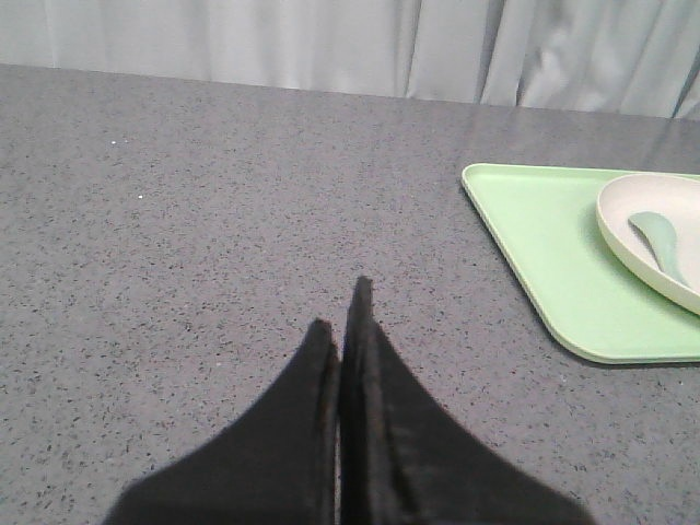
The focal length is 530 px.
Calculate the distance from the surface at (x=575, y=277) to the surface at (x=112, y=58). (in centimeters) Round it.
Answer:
approx 58 centimeters
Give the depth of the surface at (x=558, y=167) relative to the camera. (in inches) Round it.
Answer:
Somewhere near 23 inches.
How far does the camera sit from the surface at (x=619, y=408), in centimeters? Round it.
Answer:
Depth: 34 centimeters.
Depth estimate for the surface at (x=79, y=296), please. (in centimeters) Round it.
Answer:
Depth: 36 centimeters.
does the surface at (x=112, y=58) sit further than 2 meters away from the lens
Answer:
Nope.
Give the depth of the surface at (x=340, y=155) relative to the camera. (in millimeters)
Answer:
Approximately 577 millimeters.
